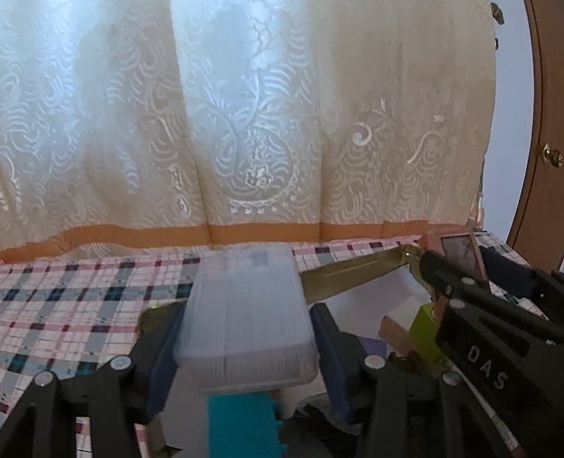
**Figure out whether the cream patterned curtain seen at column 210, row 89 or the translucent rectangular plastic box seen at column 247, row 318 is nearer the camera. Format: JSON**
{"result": "translucent rectangular plastic box"}

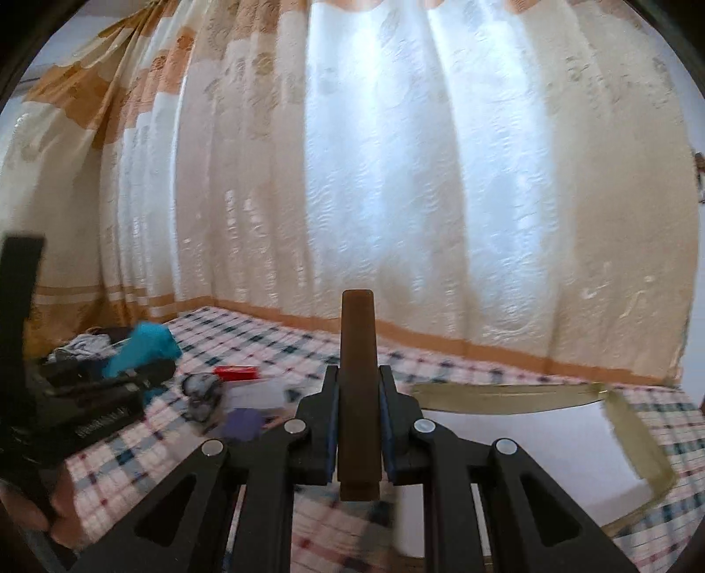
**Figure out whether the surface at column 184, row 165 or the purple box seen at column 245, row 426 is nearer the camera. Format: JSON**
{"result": "purple box seen at column 245, row 426"}

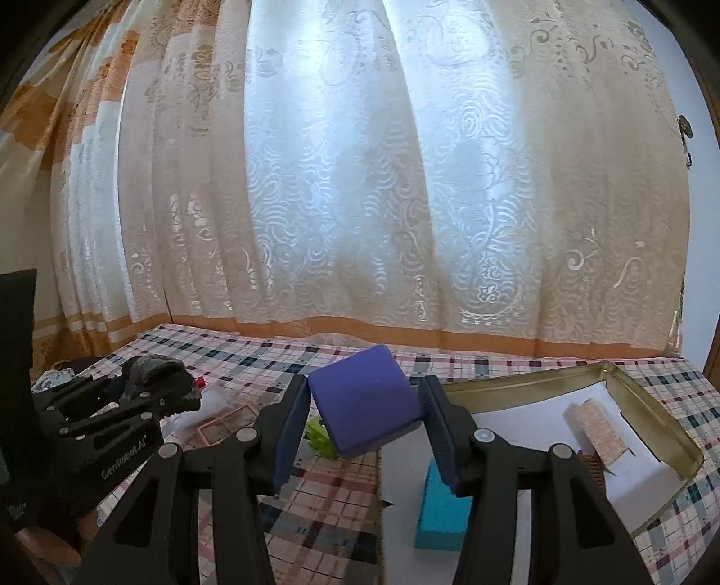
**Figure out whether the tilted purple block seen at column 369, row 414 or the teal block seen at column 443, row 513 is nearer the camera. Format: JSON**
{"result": "tilted purple block"}

